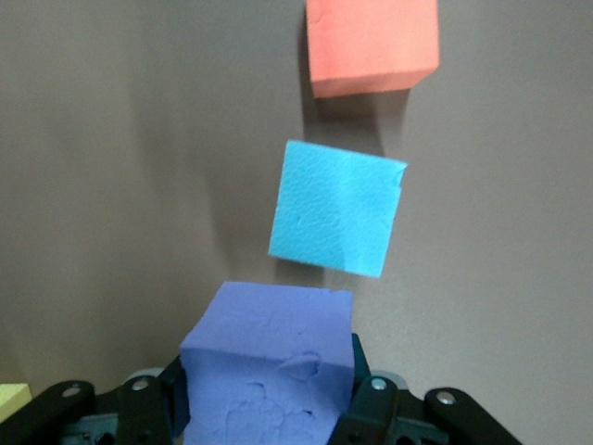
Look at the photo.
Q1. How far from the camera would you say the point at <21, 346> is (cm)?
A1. around 27.8 cm

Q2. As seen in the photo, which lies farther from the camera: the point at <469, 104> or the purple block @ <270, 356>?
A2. the point at <469, 104>

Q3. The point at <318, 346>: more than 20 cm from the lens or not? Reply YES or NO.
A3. NO

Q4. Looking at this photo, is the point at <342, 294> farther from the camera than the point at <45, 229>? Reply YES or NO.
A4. NO

